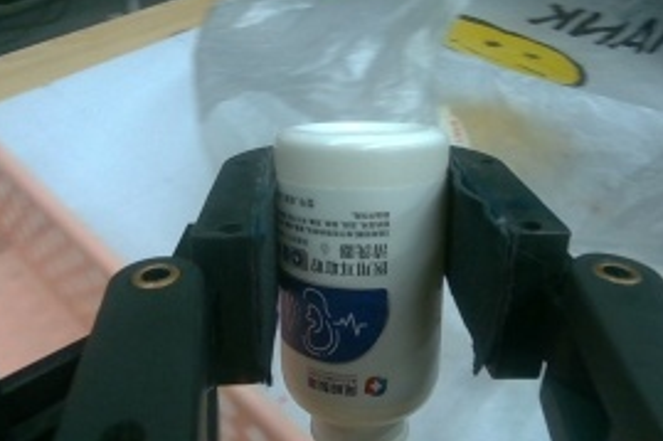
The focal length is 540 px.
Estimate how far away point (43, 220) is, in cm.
22.2
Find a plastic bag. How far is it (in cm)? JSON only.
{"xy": [597, 62], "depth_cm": 34.6}
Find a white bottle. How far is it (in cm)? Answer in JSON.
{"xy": [361, 171], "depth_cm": 8.5}
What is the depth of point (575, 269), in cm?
7.4
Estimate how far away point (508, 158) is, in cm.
38.2
